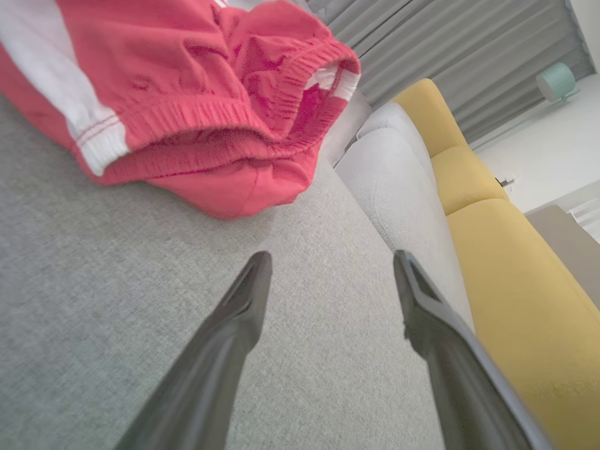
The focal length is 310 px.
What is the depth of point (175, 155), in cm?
16.0
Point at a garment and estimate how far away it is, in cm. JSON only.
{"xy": [189, 91], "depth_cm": 13.7}
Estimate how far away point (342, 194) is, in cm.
40.0
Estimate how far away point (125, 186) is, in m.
0.158
